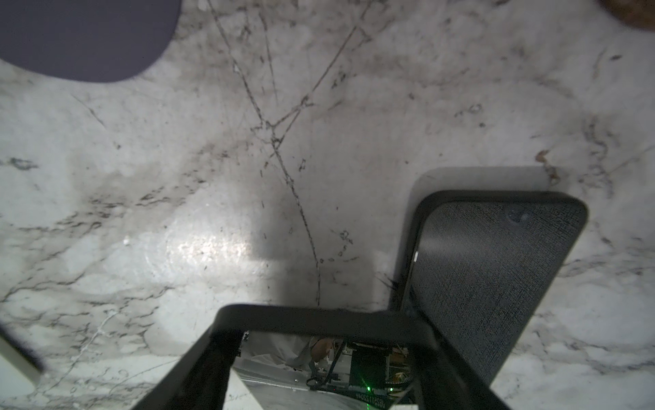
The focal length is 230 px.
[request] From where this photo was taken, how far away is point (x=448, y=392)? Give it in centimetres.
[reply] 6.6 centimetres
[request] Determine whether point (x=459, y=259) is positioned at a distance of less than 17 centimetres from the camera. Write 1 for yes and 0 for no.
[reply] 1
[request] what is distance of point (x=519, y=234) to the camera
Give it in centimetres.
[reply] 9.8 centimetres
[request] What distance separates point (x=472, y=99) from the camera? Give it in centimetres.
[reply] 8.6 centimetres
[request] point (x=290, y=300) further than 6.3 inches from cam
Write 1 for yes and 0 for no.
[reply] 0
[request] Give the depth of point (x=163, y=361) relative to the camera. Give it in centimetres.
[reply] 14.0 centimetres
